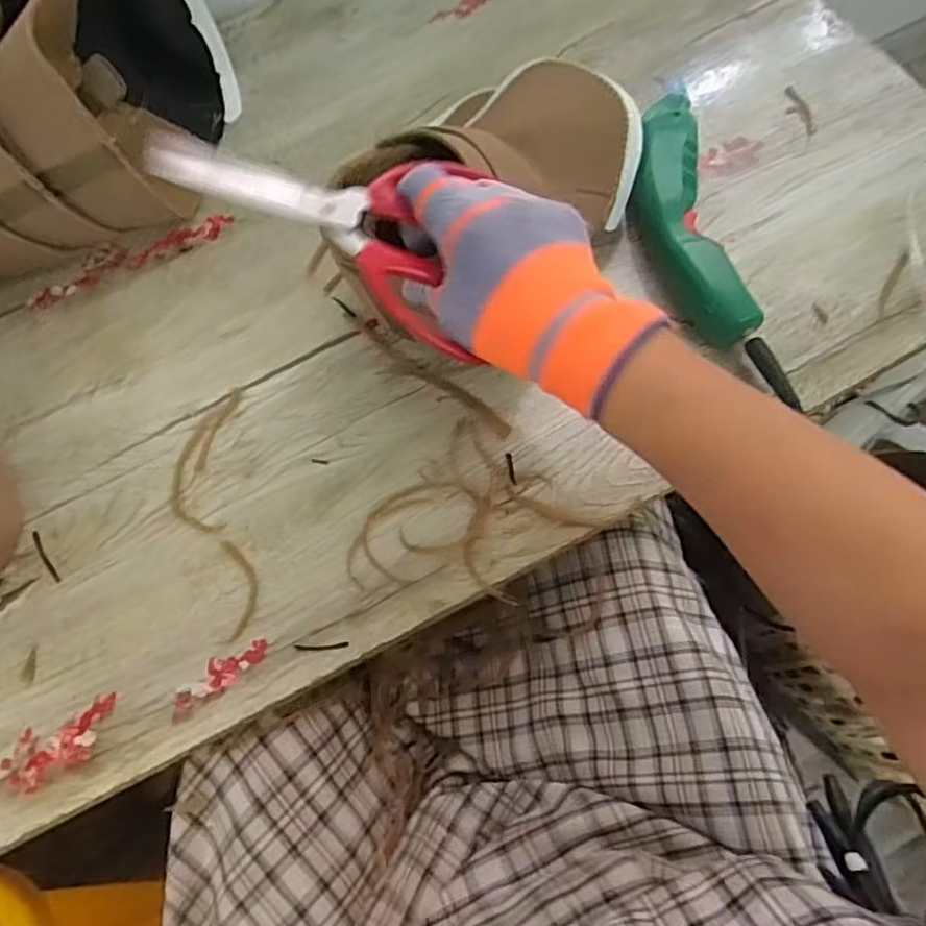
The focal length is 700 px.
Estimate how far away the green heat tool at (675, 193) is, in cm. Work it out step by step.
Edge pixels: (645, 112), (727, 350)
Real size across the line of sight ≈ 19.0 cm
Size in pixels = sqrt((727 - 645)^2 + (350 - 112)^2) = 252 px
Distance from the camera = focal length * real size / size in pixels = 700 * 19.0 / 252 = 52.8 cm
